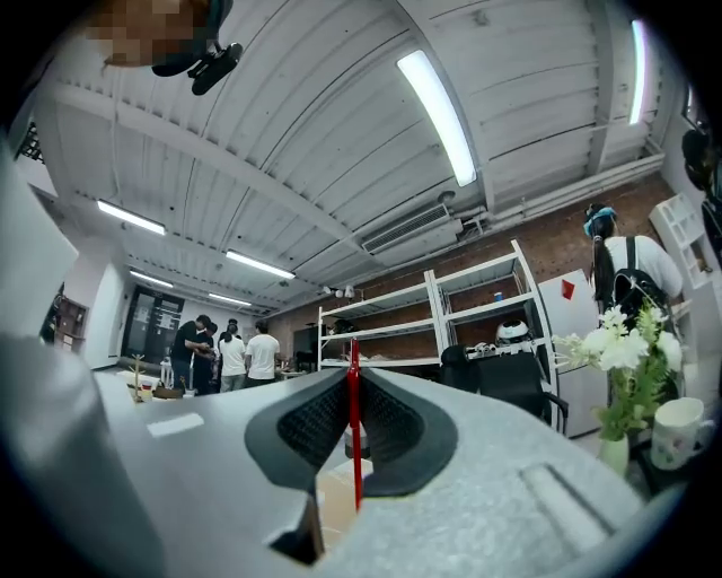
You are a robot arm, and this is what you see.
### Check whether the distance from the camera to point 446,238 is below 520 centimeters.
yes

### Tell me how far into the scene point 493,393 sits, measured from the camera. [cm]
Around 90.2 centimeters.

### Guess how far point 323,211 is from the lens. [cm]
Somewhere near 213.2 centimeters.

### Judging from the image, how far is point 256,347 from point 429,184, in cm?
Straight line: 308.8 centimeters.

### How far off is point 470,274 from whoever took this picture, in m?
I'd say 1.670 meters.

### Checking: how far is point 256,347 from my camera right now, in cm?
Its depth is about 210.2 centimeters.

